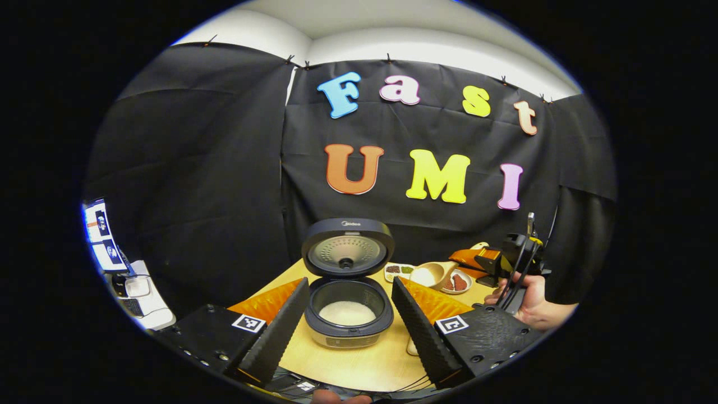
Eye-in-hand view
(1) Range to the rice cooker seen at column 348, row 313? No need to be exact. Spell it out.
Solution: forty-three centimetres
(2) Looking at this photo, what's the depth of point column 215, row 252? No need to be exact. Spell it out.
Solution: sixty-four centimetres
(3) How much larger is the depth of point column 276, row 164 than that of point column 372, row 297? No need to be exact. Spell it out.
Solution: forty-five centimetres
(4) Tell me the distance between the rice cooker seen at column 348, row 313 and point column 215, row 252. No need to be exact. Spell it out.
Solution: seventy centimetres
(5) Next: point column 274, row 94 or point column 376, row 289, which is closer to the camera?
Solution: point column 376, row 289
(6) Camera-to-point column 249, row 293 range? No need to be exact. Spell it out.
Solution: eighty-one centimetres
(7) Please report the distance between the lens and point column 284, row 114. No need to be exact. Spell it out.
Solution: eighty-six centimetres
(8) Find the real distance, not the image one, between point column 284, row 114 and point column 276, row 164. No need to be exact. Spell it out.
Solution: thirty-five centimetres
